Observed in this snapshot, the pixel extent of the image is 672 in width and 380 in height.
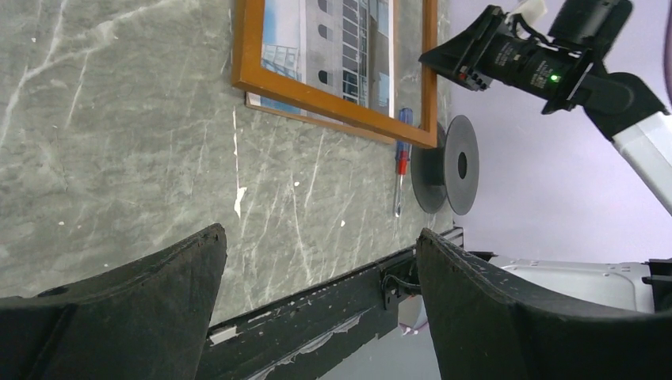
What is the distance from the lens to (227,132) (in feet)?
1.127

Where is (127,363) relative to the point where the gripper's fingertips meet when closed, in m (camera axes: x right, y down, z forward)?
(-0.042, 0.022, -0.071)

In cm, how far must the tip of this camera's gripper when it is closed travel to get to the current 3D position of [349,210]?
35.5

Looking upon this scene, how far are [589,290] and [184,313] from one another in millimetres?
505

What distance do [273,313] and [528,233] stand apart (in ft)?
2.076

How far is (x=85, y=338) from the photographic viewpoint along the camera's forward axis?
6.5 centimetres

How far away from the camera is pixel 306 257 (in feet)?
1.423

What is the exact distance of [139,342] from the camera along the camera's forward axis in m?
0.083

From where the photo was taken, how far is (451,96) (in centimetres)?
80.5

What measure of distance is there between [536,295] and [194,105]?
0.314 metres

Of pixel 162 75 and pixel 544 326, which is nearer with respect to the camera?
pixel 544 326

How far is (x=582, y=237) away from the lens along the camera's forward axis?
2.312ft

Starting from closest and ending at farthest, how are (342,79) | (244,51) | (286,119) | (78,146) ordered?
(78,146)
(244,51)
(286,119)
(342,79)

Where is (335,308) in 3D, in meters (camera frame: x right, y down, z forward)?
(0.001, 0.163, 0.478)

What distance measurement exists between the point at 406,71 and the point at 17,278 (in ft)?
1.974

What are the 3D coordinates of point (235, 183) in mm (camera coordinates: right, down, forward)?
(-102, -9, 352)

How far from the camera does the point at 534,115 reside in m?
0.742

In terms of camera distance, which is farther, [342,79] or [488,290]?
[342,79]

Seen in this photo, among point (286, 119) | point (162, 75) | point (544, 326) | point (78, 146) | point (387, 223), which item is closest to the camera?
point (544, 326)

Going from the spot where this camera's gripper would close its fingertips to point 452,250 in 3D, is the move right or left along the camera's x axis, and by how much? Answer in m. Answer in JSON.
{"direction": "right", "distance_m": 0.044}

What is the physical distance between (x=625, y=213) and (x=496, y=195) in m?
0.238

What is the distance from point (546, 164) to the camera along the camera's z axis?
735mm

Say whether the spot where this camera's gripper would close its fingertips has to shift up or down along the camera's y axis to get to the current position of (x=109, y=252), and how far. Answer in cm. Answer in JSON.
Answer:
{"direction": "down", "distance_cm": 2.9}

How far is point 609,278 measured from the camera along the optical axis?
42.5 cm

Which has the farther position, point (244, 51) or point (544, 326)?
point (244, 51)

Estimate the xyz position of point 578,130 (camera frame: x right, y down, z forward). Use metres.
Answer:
(0.501, -0.127, 0.695)

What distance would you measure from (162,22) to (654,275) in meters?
0.603
